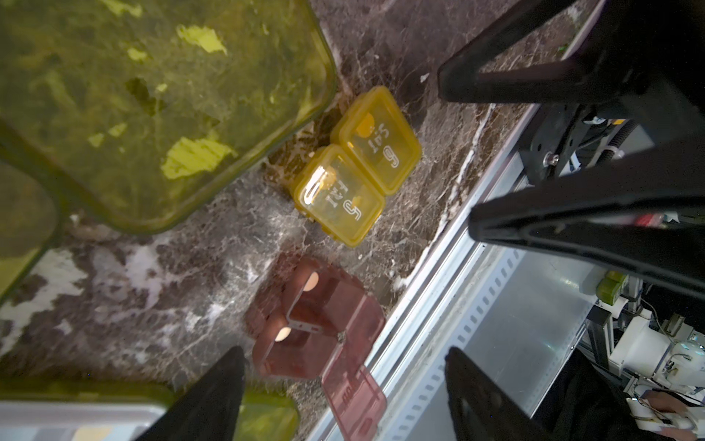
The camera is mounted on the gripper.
Question: is point (475, 131) behind point (360, 326) depth-wise
(yes/no)
Answer: Yes

Question: I'd like to know the distance between point (83, 177) and point (73, 327). (Unit: cm) Digits only.
Answer: 5.5

Question: How much farther away does point (197, 341) sit than point (83, 177) (cm)? Digits only.
Answer: 3.7

Question: Depth reading at point (73, 327) (cm)? Digits only.
Answer: 9.3

Question: Using depth, how far is point (475, 131) from point (197, 341) (cm)? Digits only.
Answer: 20.7

